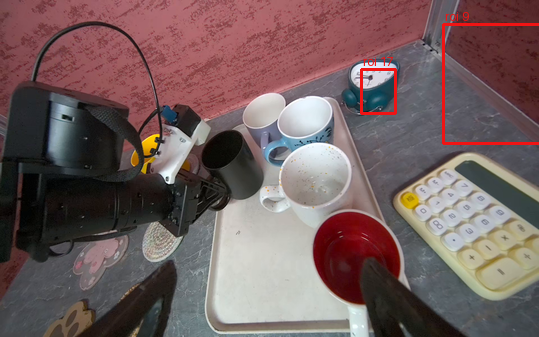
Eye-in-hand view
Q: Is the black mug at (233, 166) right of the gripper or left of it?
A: Left, as far as I can tell.
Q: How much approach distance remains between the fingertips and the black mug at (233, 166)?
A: The black mug at (233, 166): 207mm.
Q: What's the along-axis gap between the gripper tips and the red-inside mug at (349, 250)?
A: About 113mm along the axis.
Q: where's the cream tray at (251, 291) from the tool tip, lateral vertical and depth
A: 20mm left, 194mm down and 107mm forward to reach the cream tray at (251, 291).
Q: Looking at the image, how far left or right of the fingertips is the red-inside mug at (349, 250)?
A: About 114mm right, I think.
